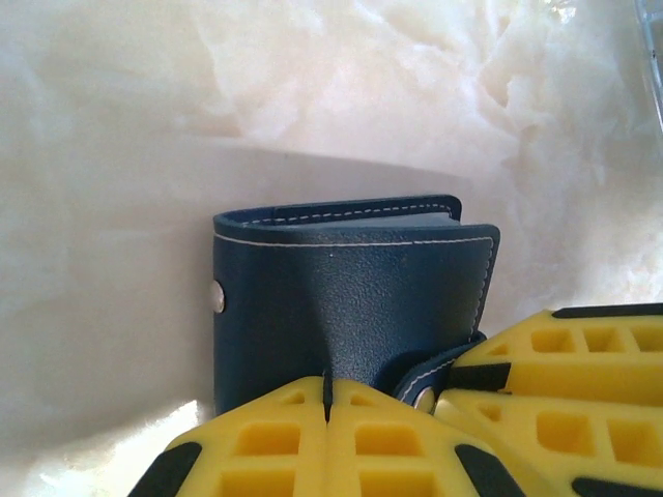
Which sits in front relative to the camera, pixel (536, 253) or pixel (62, 352)? pixel (62, 352)
Which sits in front relative to the camera, pixel (124, 251) or pixel (529, 117)? pixel (124, 251)
Depth reading at pixel (641, 425) (inches)? 3.2
